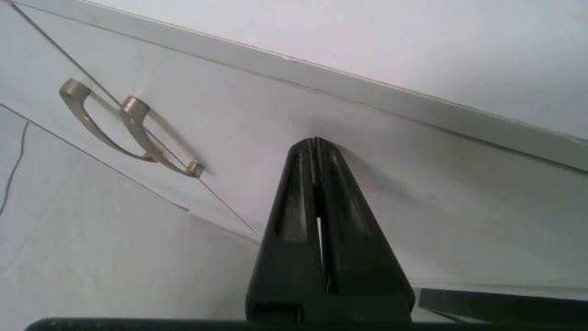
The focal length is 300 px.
Query: Tell me if point (17,212) is beyond 2500 mm from the camera.
Result: no
Query: Could you estimate how far point (182,220) is from the camera?
Result: about 931 mm
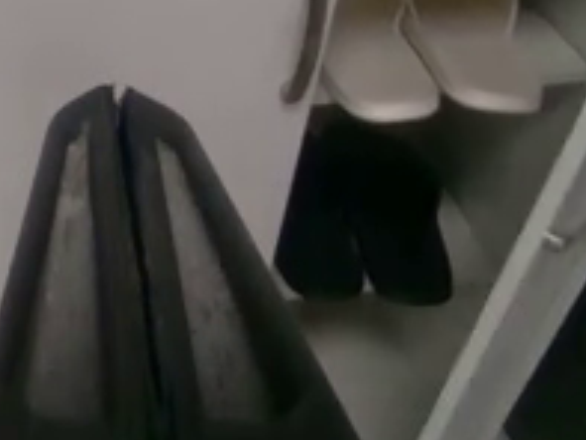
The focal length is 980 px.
Query: Tell me if point (423,19) is beyond 600 mm from the camera.
Result: yes
Query: Could you estimate how far point (397,132) is from the camera?
Result: about 1033 mm
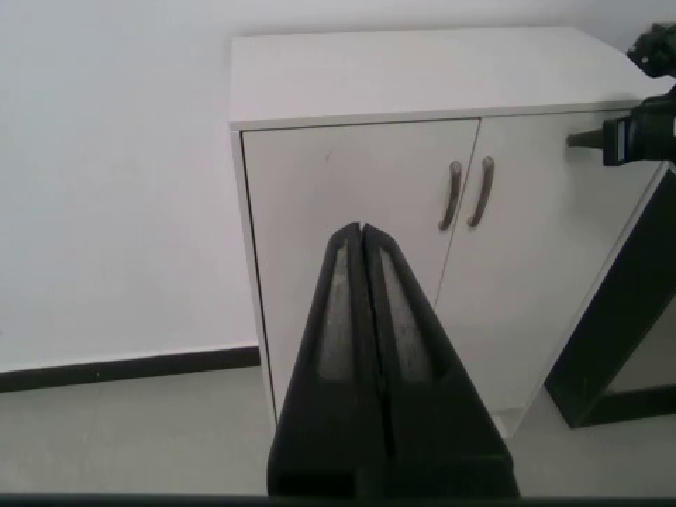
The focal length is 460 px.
Query: Tell me if the cabinet at (354,196) is beyond 200 mm from the camera.
Result: yes
Query: Could you estimate how far point (628,316) is from the camera?
Result: about 851 mm
